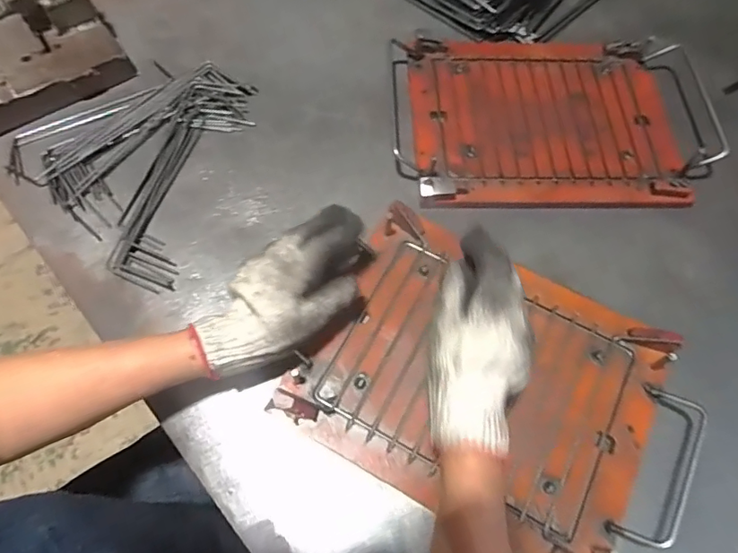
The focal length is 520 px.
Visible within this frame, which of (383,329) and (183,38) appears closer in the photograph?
(383,329)

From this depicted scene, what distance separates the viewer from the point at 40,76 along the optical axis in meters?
0.587

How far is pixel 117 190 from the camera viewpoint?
22.07 inches

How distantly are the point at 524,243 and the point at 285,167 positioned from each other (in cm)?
27.8

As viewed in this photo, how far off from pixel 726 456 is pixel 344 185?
45.1 centimetres

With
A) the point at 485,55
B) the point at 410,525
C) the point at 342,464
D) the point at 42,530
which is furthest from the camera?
the point at 485,55

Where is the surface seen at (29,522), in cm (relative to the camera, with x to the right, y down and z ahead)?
(-18.7, 13.5, 28.4)

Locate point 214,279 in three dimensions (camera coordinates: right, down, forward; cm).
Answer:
(-15.6, 0.3, 52.7)

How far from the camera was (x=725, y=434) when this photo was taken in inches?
18.95

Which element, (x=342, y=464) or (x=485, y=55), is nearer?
(x=342, y=464)

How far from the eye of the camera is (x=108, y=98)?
0.628 m

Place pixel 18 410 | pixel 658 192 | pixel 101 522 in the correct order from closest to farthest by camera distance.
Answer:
pixel 101 522 → pixel 18 410 → pixel 658 192

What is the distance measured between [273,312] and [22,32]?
0.509 meters

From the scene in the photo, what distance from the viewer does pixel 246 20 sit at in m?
0.677

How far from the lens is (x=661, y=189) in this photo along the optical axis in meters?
0.571

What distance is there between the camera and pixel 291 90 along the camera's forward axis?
63.9 cm

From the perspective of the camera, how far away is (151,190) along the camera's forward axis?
567 millimetres

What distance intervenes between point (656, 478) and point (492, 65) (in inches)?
19.37

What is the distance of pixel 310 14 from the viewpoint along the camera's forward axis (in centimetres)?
69.8

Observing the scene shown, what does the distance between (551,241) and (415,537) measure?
328 millimetres

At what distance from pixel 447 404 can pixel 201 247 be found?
0.314 m

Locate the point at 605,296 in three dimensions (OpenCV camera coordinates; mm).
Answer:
(246, 21, 545)
